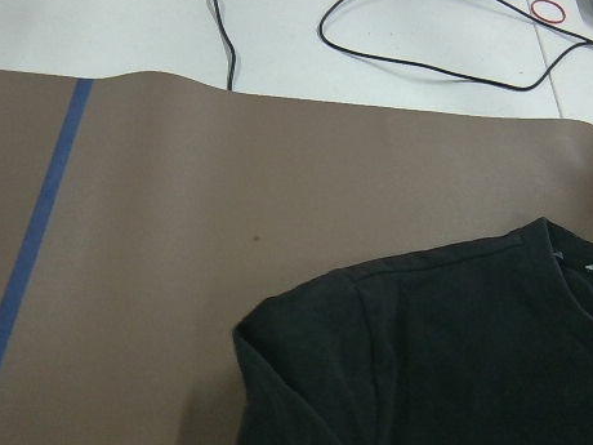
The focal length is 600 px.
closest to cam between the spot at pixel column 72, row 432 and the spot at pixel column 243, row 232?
spot at pixel column 72, row 432

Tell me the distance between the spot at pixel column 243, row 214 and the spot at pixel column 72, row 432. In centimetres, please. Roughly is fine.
15

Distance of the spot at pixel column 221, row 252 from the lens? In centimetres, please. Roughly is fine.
34

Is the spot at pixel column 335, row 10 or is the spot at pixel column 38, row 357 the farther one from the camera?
spot at pixel column 335, row 10

